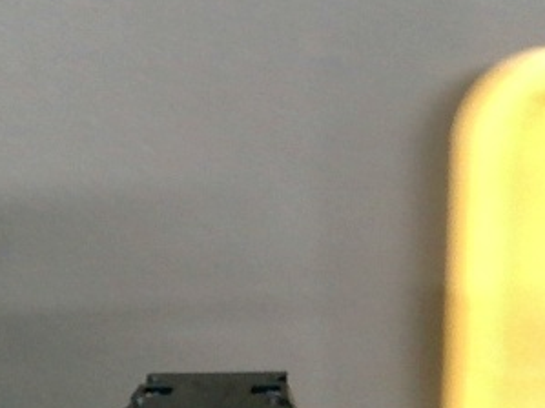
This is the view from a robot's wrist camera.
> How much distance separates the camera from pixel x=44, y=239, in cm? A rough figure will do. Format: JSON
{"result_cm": 32}
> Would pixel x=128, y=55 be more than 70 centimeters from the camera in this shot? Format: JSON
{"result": false}
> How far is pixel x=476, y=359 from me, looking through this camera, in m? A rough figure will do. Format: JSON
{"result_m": 0.30}
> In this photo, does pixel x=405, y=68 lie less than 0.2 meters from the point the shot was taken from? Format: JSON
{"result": false}
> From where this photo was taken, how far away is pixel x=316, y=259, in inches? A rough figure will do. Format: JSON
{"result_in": 13}
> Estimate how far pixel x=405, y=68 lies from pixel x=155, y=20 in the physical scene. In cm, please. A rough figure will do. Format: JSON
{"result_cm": 11}
